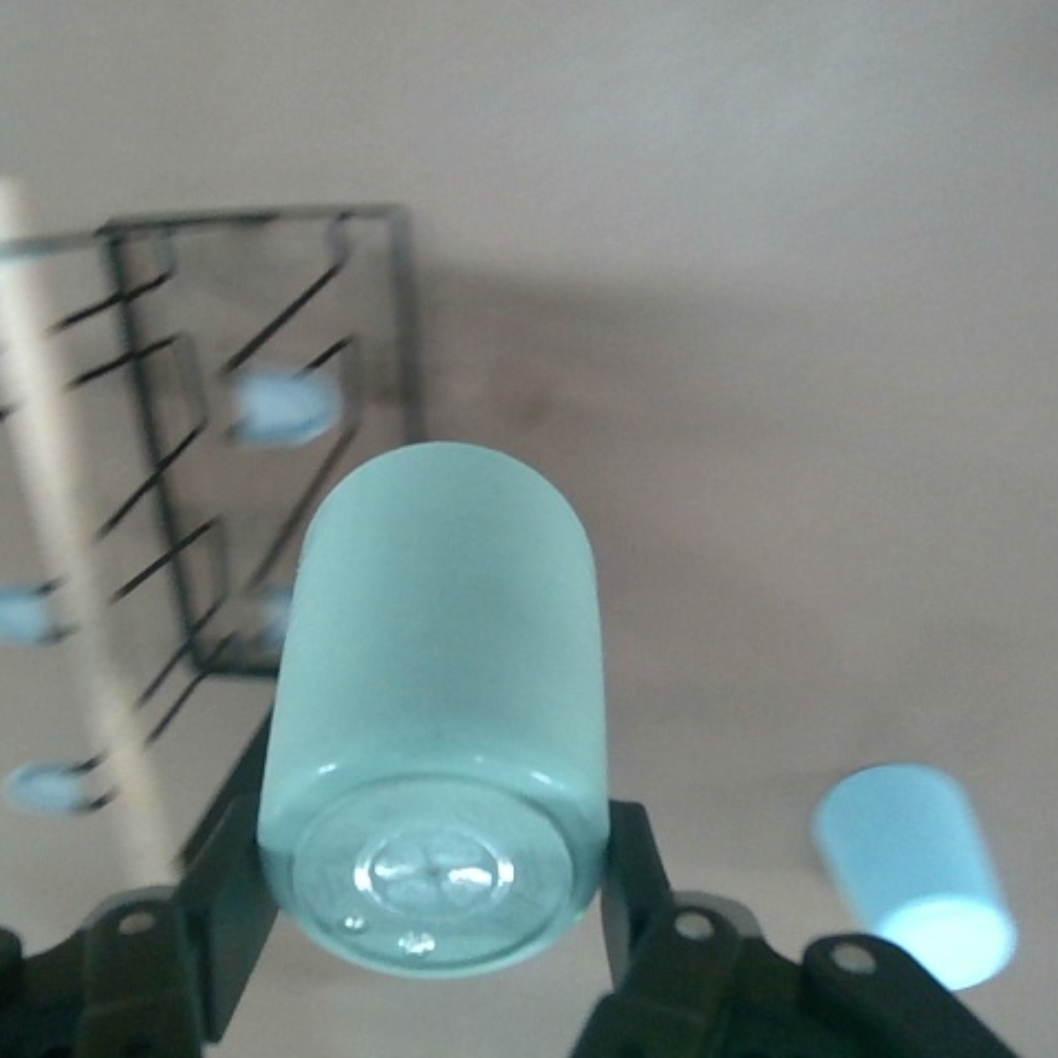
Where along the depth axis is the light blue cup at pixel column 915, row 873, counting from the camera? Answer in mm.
379 millimetres

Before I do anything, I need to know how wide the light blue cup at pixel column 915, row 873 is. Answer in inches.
2.9 inches

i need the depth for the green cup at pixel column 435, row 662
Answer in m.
0.143 metres

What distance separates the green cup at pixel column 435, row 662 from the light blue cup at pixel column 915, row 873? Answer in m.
0.335 metres

